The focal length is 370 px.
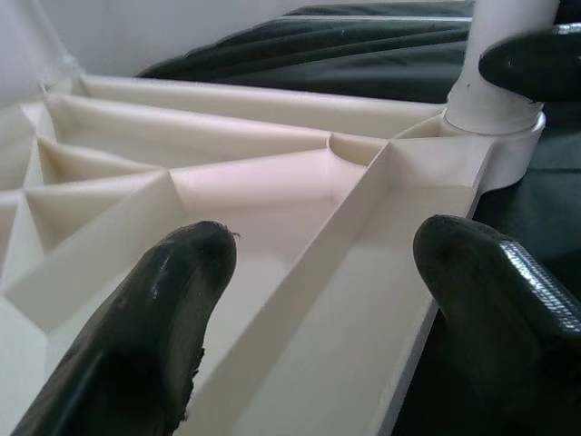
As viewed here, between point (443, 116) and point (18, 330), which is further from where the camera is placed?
point (443, 116)

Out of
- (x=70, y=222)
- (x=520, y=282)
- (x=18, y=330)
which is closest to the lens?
(x=520, y=282)

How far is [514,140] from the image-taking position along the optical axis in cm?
19.8

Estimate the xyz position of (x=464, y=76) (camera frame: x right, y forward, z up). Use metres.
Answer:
(0.092, 0.200, 0.076)

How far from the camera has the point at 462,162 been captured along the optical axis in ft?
0.663

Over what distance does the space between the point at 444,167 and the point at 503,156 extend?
33 millimetres

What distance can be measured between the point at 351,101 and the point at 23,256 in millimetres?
210

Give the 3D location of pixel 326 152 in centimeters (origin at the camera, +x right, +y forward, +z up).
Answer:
(1.8, 21.1, 3.7)

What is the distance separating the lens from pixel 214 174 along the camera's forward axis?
224 millimetres

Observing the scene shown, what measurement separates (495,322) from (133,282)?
6.5 centimetres

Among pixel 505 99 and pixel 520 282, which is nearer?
pixel 520 282

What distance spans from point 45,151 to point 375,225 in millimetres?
259

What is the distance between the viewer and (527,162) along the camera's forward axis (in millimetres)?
220

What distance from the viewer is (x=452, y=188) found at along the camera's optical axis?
8.02 inches

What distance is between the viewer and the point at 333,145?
22.0 cm

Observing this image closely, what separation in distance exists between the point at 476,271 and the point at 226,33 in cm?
65.6

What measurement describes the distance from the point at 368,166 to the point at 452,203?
0.159ft

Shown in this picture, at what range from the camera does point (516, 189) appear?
0.222m

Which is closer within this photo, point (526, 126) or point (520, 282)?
point (520, 282)

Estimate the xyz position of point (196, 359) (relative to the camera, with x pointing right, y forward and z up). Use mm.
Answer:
(-20, 77, -30)

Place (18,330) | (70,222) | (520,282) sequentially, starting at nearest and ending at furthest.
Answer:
(520,282)
(18,330)
(70,222)

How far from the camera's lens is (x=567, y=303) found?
0.200ft

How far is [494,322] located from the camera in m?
0.067
